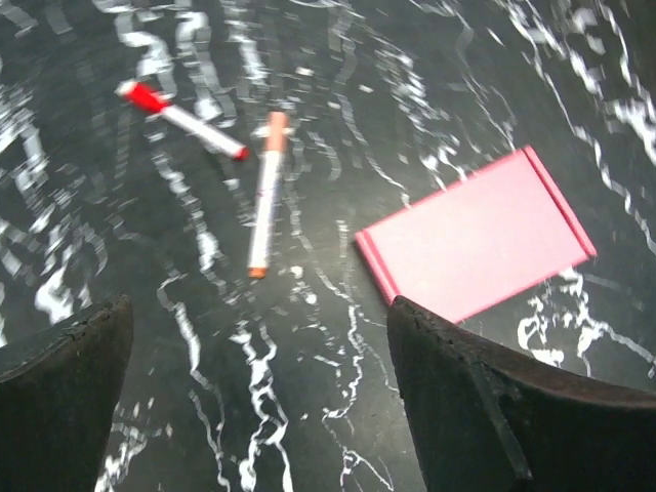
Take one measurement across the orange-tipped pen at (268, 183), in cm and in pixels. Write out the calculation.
True size ≈ 12.4 cm
Edges: (255, 278), (279, 112)
Size in pixels = √((279 - 255)² + (278 - 112)²) = 168 px
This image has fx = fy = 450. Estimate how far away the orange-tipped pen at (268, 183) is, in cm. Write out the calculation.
Distance = focal length · true size / size in pixels = 450 · 12.4 / 168 = 33.2 cm
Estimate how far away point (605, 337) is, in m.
0.292
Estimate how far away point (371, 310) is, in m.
0.311
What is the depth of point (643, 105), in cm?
30.8
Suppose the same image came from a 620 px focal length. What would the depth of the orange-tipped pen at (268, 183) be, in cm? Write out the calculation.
Distance = focal length · true size / size in pixels = 620 · 12.4 / 168 = 45.8 cm
